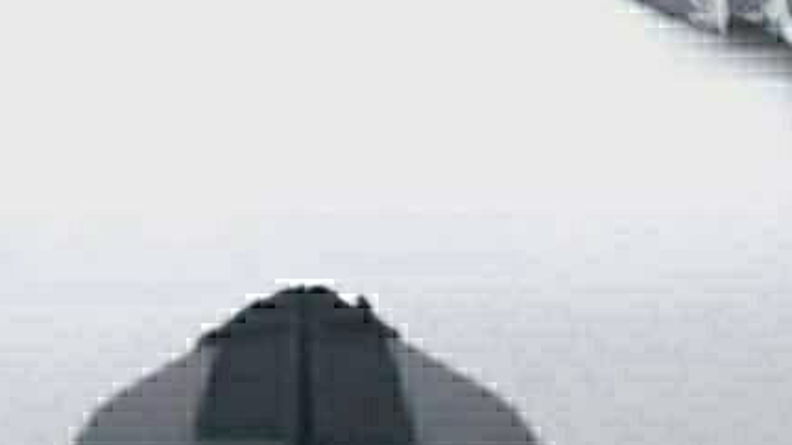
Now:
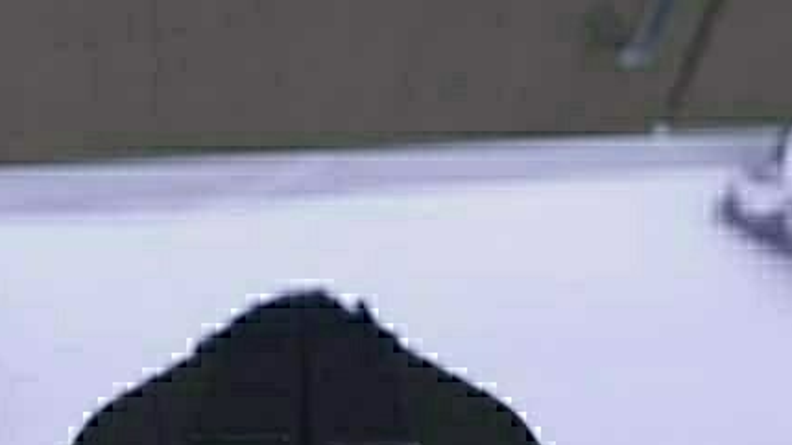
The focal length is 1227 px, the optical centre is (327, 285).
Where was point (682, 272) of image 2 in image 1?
[580, 33]
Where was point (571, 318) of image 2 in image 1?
[470, 70]
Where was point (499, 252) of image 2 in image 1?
[397, 7]
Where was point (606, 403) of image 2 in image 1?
[506, 148]
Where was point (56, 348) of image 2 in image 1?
out of view
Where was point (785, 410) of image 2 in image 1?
[682, 160]
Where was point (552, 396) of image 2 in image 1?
[452, 140]
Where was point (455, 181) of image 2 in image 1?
out of view
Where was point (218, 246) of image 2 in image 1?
out of view
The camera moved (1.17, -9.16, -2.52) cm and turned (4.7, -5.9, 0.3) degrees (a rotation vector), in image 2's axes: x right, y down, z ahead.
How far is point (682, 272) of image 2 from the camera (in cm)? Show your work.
In image 1: (580, 33)
Lens distortion: small
With the camera's turn undone = (580, 33) rotated by (-4.7, 5.9, -0.3) degrees = (710, 129)
Shift in y = 129 − 272 = -143 px
Pixels from centre = 129 − 285 = -156 px
Depth = (focal length × move down − pixels from centre × move ahead) / shift = (1227 × (-9.16) − (-156) × (-2.52)) / (-143) = (-11239.32 − 393.12) / (-143) = -11632.44 / (-143) = 81.3 cm
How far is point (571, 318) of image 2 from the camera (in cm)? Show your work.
In image 1: (470, 70)
Lens distortion: small
With the camera's turn undone = (470, 70) rotated by (-4.7, 5.9, -0.3) degrees = (597, 169)
Shift in y = 169 − 318 = -149 px
Pixels from centre = 169 − 285 = -116 px
Depth = (focal length × move down − pixels from centre × move ahead) / shift = (1227 × (-9.16) − (-116) × (-2.52)) / (-149) = (-11239.32 − 292.32) / (-149) = -11531.64 / (-149) = 77.4 cm
